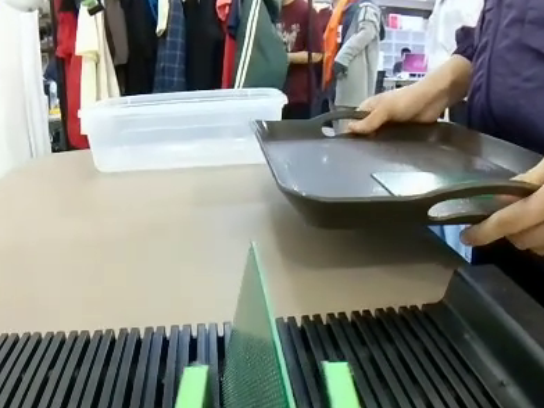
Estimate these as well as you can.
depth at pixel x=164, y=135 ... 74.7 centimetres
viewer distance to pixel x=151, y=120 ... 73.0 centimetres
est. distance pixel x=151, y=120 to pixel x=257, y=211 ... 27.1 centimetres
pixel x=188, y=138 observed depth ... 75.3 centimetres
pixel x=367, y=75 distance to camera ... 328.2 centimetres
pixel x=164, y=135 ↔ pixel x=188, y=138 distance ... 3.6 centimetres
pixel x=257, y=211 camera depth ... 56.2 centimetres
